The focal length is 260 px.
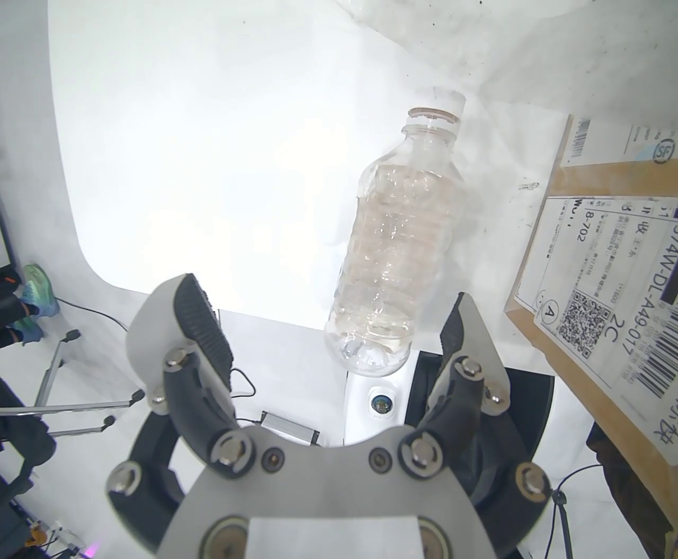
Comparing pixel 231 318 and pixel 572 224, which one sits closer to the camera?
pixel 572 224

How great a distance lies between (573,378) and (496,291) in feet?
0.30

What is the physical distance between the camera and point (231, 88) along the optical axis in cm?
18.8

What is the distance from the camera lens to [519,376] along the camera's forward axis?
58.3 centimetres

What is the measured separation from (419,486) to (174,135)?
280 mm

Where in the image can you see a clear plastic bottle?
(402, 233)

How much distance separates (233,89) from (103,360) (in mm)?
1707

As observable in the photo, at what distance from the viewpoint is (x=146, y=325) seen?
81 millimetres

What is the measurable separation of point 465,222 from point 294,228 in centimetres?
13.6

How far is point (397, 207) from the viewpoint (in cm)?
14.3

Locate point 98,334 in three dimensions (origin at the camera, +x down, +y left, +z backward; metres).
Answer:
(0.272, 1.199, -1.236)

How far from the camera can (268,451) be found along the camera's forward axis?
0.198 ft

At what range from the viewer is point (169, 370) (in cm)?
7.1

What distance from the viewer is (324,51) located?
167 millimetres

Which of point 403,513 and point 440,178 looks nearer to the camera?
point 403,513

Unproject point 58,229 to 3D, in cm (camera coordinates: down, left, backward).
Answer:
(-23.6, 123.8, -106.0)

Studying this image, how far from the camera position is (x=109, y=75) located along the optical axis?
0.664 feet

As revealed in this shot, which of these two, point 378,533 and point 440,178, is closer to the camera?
point 378,533
